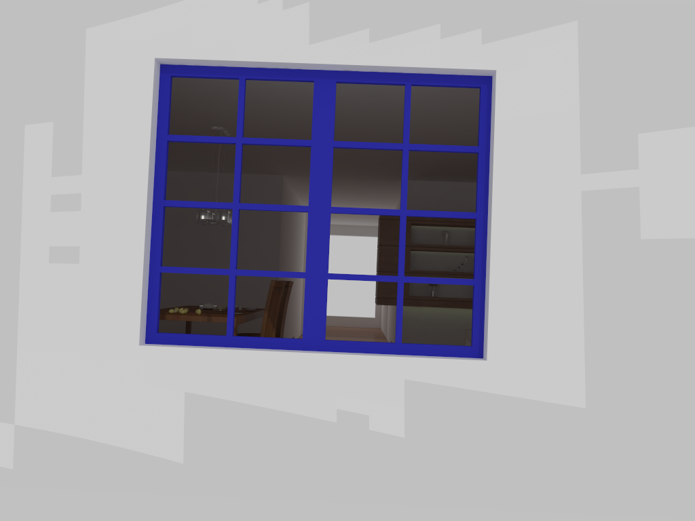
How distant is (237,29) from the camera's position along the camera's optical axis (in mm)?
3003

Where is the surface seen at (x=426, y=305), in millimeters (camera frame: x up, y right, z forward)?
(-581, 1018, 7748)

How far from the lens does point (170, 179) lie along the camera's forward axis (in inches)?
324

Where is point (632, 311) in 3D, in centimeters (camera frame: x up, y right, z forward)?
(-25, 138, 292)

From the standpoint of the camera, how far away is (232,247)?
3042 mm

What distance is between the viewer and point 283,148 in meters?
6.57

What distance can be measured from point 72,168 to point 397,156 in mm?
4246

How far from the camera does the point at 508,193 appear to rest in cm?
295

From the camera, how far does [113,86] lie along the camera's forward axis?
3.00m

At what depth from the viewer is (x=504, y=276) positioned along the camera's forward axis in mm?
2936

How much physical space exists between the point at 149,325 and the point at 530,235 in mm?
1946

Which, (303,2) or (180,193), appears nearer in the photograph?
(303,2)

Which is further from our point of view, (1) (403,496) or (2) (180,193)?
(2) (180,193)

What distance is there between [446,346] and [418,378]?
0.73 feet

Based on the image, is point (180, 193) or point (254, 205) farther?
point (180, 193)

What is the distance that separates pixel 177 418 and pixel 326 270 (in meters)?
1.03

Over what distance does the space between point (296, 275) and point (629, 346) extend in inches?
65.3

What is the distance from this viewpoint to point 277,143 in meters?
3.06

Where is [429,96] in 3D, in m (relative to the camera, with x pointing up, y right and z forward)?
(1.24, 0.62, 4.56)

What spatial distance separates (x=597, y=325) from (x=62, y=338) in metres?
2.62

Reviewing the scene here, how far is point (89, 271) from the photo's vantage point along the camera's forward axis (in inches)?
117
